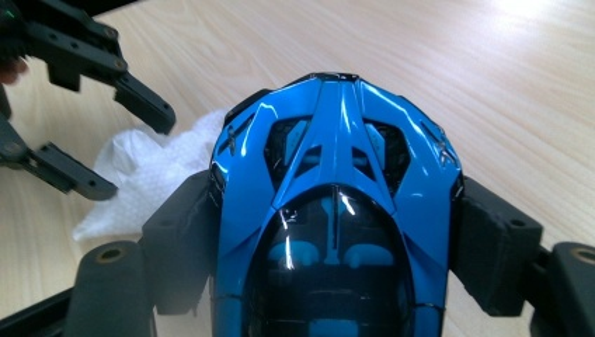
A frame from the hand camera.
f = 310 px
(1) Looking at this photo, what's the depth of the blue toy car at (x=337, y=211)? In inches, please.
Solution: 2.7 inches
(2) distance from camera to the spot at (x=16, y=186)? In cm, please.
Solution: 22.3 centimeters
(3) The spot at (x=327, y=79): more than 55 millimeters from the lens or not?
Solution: yes
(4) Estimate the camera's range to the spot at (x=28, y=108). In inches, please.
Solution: 11.0 inches
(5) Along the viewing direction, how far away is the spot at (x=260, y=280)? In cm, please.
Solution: 7.1 centimeters
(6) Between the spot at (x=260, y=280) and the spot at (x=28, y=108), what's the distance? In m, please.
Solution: 0.328 meters
